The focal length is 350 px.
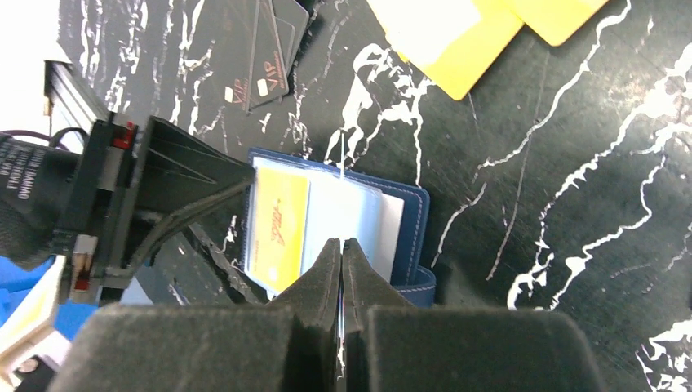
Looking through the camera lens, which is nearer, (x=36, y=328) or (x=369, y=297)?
(x=369, y=297)

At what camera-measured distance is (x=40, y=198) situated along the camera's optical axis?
6.66 inches

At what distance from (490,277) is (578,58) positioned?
4.09 inches

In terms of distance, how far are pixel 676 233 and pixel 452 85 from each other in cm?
10.4

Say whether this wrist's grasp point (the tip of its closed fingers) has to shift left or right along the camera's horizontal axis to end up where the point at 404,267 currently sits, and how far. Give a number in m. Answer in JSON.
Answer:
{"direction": "right", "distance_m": 0.033}

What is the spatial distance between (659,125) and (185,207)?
0.231 m

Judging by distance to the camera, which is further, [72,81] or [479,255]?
[72,81]

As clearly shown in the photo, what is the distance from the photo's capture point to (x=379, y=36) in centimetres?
19.9

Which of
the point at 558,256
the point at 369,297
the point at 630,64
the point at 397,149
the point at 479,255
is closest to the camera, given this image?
the point at 369,297

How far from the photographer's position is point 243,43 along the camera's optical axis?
0.270 m

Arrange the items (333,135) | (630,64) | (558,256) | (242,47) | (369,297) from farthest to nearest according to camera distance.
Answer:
(242,47) > (333,135) > (558,256) > (630,64) > (369,297)

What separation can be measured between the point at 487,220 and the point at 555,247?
0.101 feet

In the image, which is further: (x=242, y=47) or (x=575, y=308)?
(x=242, y=47)

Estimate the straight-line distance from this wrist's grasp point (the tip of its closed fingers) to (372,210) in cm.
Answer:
4.5

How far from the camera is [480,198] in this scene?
0.174m

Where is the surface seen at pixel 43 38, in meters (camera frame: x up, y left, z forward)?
(0.252, 0.475, 0.549)

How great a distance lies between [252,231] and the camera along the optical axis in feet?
0.892

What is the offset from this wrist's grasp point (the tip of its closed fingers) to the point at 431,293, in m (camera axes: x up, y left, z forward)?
(-0.030, -0.047, 0.037)

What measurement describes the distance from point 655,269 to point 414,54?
0.136m

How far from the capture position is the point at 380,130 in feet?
0.672

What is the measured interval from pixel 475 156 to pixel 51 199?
20.9 centimetres

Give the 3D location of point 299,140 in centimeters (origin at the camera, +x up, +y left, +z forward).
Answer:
(4.1, 3.3, 24.6)

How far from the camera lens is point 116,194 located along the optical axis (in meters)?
0.182

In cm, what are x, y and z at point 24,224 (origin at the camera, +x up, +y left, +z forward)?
(-1.2, 15.3, 16.6)

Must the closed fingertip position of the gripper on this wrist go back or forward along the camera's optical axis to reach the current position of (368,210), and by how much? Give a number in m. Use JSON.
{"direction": "forward", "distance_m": 0.041}

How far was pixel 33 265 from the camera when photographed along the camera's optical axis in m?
0.172

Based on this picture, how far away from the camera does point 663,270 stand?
0.134 metres
